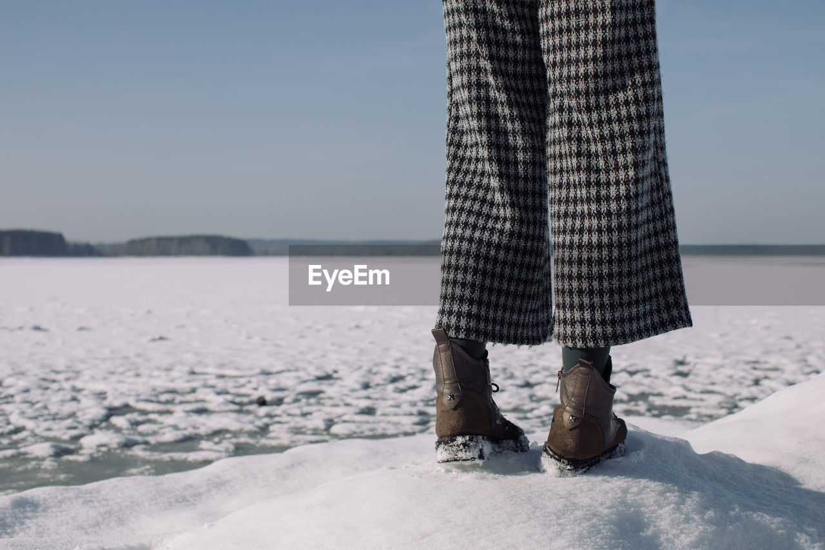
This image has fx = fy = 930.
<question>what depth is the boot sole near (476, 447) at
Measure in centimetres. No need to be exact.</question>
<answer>131 cm</answer>
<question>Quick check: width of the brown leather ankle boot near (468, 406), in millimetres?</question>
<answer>95 mm</answer>
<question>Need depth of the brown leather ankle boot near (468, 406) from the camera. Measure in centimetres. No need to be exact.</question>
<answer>129 cm</answer>
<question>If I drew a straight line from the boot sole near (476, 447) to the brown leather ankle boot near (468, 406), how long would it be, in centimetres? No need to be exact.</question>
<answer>7 cm</answer>
